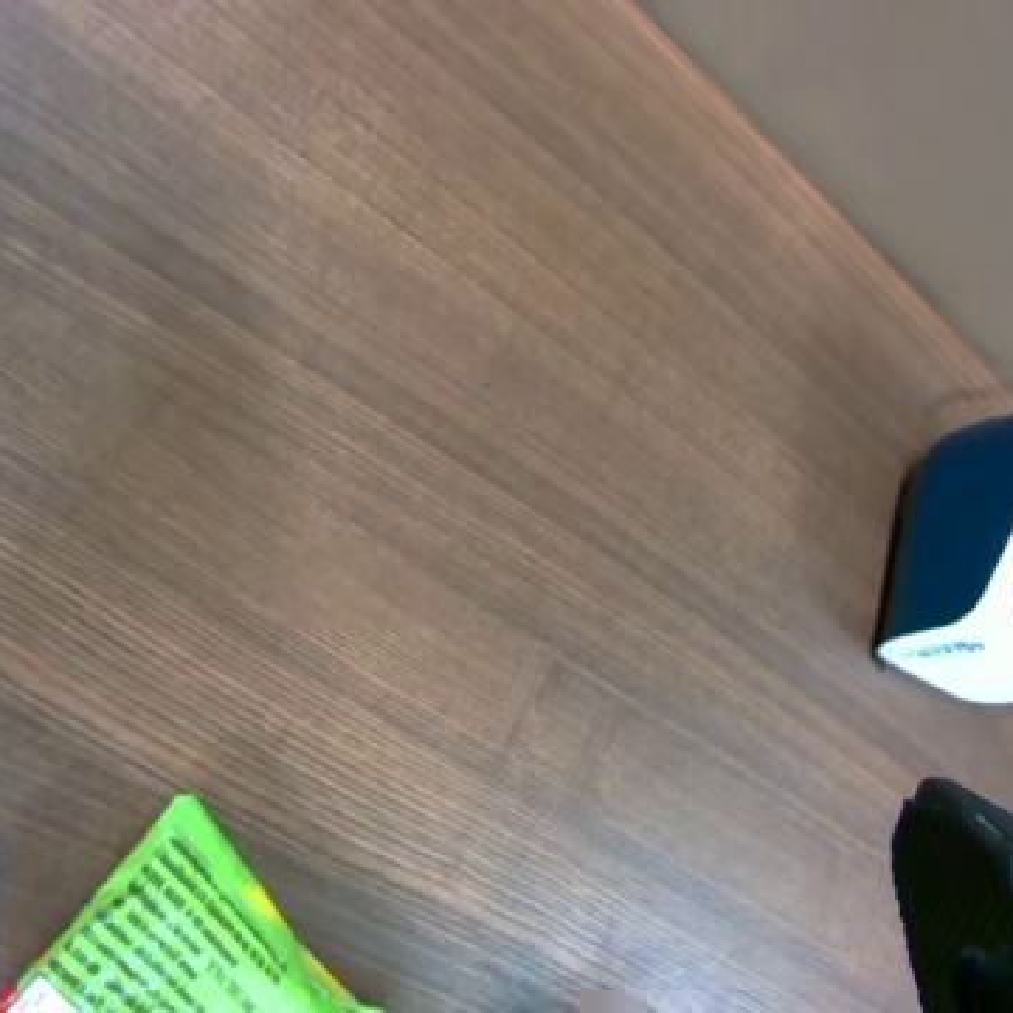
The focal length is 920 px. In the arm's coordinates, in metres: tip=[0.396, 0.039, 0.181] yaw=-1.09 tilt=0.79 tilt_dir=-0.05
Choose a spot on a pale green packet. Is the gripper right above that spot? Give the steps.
Pale green packet: at (178, 944)
Going straight down, the gripper lands at: (134, 741)
Offset right in the image ≈ 0.009 m
Offset up in the image ≈ -0.048 m
Image right, in the arm's axes = (cos(yaw), sin(yaw)) = (cos(-1.09), sin(-1.09)) = (0.462, -0.887)
Image up, in the arm's axes = (-sin(yaw), cos(yaw)) = (0.887, 0.462)
Move = offset right · image right + offset up · image up = 0.009 · (0.462, -0.887) + (-0.048) · (0.887, 0.462) = (-0.038, -0.030) m
Target = tip + move = (0.396, 0.039) + (-0.038, -0.030) = (0.358, 0.009) m
Distance to move = √((-0.038)² + (-0.030)²) = 0.048 m
Lined up (within 0.02 m)? 0.048 ≥ 0.02, so no
